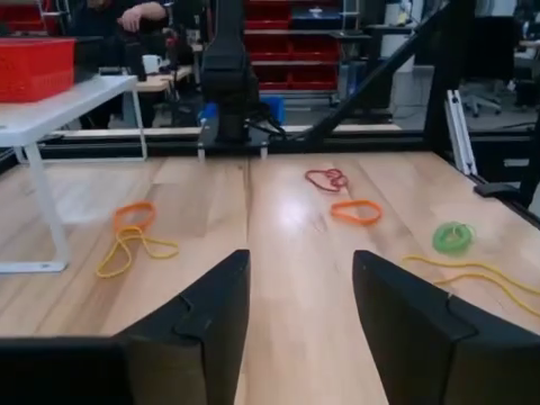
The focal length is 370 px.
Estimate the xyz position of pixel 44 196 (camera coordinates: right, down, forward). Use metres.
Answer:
(-0.196, -0.005, 0.315)

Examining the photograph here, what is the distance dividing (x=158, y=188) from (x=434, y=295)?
0.48 meters

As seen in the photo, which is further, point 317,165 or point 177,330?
point 317,165

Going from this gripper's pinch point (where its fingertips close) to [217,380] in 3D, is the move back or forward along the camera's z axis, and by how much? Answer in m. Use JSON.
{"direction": "back", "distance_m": 0.040}

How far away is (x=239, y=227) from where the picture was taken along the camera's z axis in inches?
16.50

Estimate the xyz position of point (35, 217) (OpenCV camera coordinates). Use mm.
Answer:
(-286, 19, 441)

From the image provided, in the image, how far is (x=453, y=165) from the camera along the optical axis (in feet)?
1.94

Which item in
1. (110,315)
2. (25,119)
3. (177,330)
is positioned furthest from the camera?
(25,119)

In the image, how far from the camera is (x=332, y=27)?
3630mm

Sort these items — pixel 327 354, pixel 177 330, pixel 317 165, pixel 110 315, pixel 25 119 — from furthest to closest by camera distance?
pixel 317 165
pixel 25 119
pixel 110 315
pixel 327 354
pixel 177 330

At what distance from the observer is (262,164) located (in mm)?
598

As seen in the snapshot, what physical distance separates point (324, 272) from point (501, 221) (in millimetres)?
244

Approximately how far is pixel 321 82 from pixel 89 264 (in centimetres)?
373.6

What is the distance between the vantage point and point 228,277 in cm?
8.6

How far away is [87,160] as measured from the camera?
61.7 centimetres

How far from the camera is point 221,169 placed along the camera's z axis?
578 millimetres

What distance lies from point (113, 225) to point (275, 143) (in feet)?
1.03

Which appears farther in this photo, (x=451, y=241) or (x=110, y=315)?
(x=451, y=241)

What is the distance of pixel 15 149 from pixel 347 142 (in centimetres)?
56.3

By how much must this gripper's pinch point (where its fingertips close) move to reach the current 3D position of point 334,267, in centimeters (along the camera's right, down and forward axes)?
(5.2, 4.3, 24.3)

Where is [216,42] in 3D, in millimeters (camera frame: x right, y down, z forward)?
(-83, -249, 566)

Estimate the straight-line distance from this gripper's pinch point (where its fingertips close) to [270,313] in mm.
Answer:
199

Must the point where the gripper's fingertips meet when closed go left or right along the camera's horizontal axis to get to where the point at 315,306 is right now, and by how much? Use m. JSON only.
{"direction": "right", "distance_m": 0.027}

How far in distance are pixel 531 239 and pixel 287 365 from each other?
0.32 m

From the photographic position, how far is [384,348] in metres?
0.08

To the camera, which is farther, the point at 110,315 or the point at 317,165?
the point at 317,165

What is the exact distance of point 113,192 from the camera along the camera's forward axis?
503 millimetres
